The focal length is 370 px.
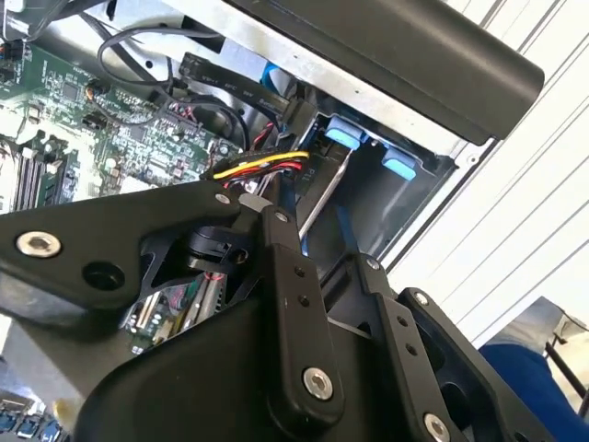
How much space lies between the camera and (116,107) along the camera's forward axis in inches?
11.90

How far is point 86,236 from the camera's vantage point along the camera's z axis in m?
0.073

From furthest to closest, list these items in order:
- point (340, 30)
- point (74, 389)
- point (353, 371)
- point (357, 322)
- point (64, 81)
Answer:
point (64, 81) > point (340, 30) > point (357, 322) > point (353, 371) > point (74, 389)

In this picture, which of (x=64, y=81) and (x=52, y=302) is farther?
(x=64, y=81)

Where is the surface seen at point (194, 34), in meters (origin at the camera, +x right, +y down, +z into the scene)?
(-0.054, -0.101, 0.196)

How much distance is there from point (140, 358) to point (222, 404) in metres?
0.016

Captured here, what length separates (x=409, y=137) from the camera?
15.8 centimetres

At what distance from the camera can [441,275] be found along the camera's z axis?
414 millimetres

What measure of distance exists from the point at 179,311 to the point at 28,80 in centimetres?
22.9

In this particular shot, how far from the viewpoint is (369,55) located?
5.54 inches

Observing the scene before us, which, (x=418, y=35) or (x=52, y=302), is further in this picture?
(x=418, y=35)

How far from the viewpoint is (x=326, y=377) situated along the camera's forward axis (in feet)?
0.219

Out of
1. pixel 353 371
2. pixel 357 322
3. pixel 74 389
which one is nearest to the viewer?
pixel 74 389

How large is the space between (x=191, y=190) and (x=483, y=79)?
124 millimetres

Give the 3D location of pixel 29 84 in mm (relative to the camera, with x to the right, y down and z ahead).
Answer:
(-216, -111, 294)

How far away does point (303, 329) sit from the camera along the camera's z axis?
7.4cm

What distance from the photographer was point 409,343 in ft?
0.285

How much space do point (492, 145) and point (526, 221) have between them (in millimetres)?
264

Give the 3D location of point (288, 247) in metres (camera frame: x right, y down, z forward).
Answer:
(-0.001, 0.007, 0.099)

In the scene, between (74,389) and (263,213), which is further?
(263,213)

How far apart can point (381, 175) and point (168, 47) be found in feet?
0.498

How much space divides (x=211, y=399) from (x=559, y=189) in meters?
0.405

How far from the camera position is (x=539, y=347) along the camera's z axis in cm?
84.3
